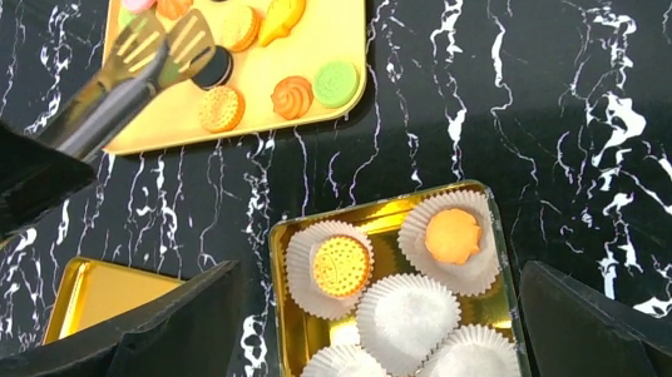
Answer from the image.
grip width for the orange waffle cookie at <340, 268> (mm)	48
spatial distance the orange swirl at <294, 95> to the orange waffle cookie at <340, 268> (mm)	164
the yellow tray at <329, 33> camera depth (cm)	46
